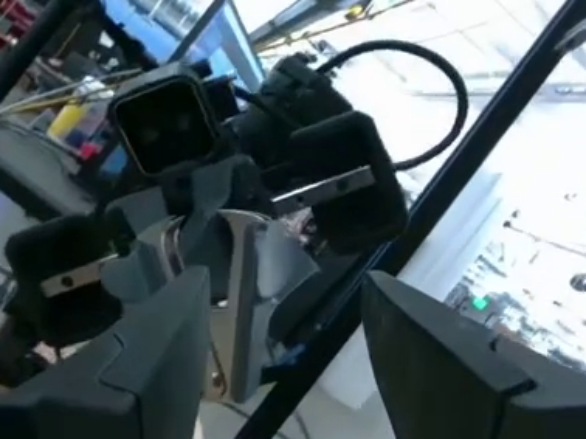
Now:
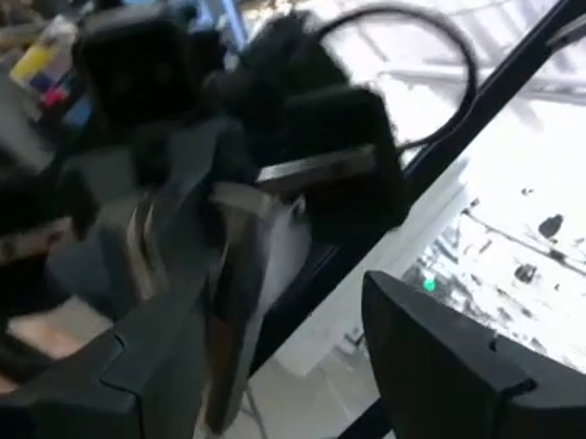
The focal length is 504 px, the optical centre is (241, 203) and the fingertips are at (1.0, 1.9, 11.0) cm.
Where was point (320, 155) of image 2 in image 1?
[326, 178]
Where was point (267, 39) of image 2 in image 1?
[278, 77]
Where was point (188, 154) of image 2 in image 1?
[209, 187]
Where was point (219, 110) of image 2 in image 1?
[234, 148]
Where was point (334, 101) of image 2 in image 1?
[331, 130]
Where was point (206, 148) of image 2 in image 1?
[224, 180]
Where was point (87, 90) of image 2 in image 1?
[120, 142]
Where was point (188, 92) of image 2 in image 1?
[207, 135]
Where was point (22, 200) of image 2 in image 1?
[76, 237]
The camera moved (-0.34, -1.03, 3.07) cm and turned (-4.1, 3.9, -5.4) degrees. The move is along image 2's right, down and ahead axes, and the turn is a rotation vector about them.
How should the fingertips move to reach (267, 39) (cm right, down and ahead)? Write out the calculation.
Same point in image 1: (278, 77)
Lens distortion: small
Without the rotation = (278, 77) rotated by (4.1, -3.9, 5.4) degrees = (258, 41)
Parallax in x = 258 - 267 = -9 px, too small to triangulate
Estimated depth ≈ 26.1 cm
Right of the camera = (x - centre x) * depth / focal length = (267 - 241) * 26.1 / 504 = 1.3 cm
Down from the camera = (y - centre y) * depth / focal length = (39 - 203) * 26.1 / 504 = -8.5 cm
From the fingertips = (right, down, depth) - fingertips = (1.3, -8.5, 26.1) - (1.0, 1.9, 11.0) = (0.3, -10.4, 15.1) cm
Between the fingers? no
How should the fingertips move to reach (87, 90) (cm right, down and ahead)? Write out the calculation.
Same point in image 1: (120, 142)
Lens distortion: small
Without the rotation = (120, 142) rotated by (4.1, -3.9, 5.4) degrees = (90, 90)
Parallax in x = 90 - 87 = 3 px, too small to triangulate
Estimated depth ≈ 19.9 cm
Right of the camera = (x - centre x) * depth / focal length = (87 - 241) * 19.9 / 504 = -6.1 cm
Down from the camera = (y - centre y) * depth / focal length = (90 - 203) * 19.9 / 504 = -4.5 cm
From the fingertips = (right, down, depth) - fingertips = (-6.1, -4.5, 19.9) - (1.0, 1.9, 11.0) = (-7.1, -6.4, 8.9) cm
Between the fingers? no
